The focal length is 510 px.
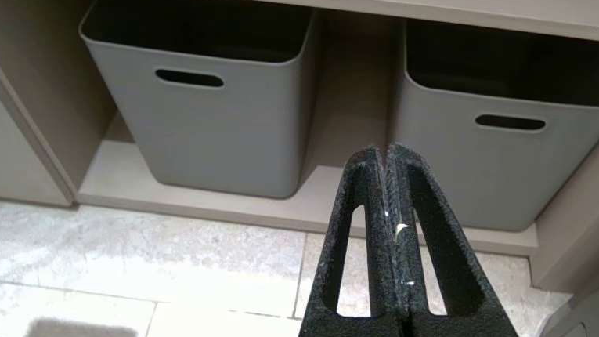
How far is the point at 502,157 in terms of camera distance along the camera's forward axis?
613 millimetres

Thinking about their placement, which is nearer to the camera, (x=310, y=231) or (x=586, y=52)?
(x=586, y=52)

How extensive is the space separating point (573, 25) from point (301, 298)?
1.717 ft

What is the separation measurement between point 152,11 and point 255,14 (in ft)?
0.54

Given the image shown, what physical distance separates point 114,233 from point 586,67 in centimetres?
73.0

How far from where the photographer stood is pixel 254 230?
0.83 m

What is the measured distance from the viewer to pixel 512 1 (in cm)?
45.8

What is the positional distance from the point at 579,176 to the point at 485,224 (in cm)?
16.5

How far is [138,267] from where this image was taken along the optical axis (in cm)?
78.8

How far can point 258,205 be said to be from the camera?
813 millimetres

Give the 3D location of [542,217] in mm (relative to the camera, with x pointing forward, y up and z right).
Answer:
(752, -76, 376)

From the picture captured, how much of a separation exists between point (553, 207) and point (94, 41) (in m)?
0.64

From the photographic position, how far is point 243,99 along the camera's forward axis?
2.034ft

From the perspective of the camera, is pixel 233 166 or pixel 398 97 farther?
pixel 233 166

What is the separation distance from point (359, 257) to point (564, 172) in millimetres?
342

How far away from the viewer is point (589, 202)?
60.8 centimetres

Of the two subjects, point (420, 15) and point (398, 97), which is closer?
point (420, 15)

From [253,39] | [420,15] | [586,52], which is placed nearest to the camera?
[420,15]

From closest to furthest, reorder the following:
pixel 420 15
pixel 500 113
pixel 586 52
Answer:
1. pixel 420 15
2. pixel 500 113
3. pixel 586 52

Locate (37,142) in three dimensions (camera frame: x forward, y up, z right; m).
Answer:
(0.709, 0.035, -0.349)

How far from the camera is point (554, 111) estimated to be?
53.5 cm

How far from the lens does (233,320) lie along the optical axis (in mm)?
741

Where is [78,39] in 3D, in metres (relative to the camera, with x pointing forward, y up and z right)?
(0.752, 0.184, -0.313)
